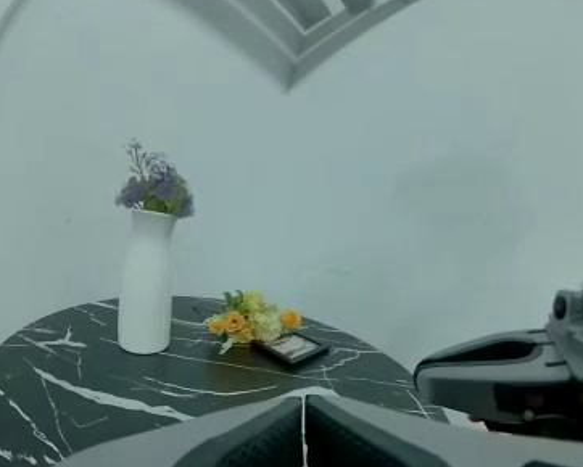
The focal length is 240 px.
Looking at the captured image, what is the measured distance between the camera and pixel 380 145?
741 mm

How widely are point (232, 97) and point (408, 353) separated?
1.004 metres

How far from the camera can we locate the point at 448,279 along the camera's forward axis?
1.819ft

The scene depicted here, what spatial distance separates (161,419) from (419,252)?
0.668m

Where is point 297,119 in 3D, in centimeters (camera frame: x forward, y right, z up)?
(96.8, 2.0, 46.0)

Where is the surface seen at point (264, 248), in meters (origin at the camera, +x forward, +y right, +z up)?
(0.944, -0.104, -0.058)

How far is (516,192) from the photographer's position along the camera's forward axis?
0.493 meters

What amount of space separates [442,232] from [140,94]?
88.9 centimetres

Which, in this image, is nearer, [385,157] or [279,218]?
[385,157]

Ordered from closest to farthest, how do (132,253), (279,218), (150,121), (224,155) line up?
(132,253)
(150,121)
(224,155)
(279,218)

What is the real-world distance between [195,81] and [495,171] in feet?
2.948

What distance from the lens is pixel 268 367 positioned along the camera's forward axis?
1.290 ft

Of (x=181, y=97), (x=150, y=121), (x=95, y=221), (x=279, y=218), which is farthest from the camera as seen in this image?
(x=279, y=218)

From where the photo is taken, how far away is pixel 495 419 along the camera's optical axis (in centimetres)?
9.1

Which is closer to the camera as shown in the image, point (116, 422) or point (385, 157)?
point (116, 422)

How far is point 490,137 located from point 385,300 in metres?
0.552

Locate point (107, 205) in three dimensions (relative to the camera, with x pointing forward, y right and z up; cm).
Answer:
(55.4, -47.0, 9.0)

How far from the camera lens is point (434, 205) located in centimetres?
61.5

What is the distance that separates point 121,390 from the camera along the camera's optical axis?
0.240 meters

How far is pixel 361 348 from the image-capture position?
573 millimetres

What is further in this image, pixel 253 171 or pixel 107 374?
pixel 253 171

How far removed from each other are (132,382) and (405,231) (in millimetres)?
700

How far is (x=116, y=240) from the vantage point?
57.8 cm
